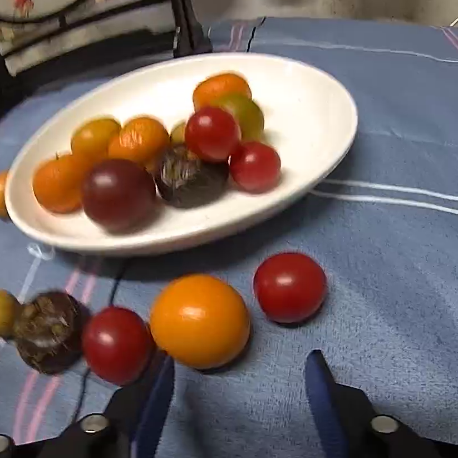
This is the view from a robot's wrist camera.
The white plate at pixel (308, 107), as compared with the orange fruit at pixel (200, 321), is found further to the right in the image.
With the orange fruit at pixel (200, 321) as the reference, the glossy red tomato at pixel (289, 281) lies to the right in the picture.
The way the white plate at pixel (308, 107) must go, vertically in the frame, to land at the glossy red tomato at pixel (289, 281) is down.
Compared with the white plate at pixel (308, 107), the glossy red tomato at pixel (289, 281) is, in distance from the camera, closer.
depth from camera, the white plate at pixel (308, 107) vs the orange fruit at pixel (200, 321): farther
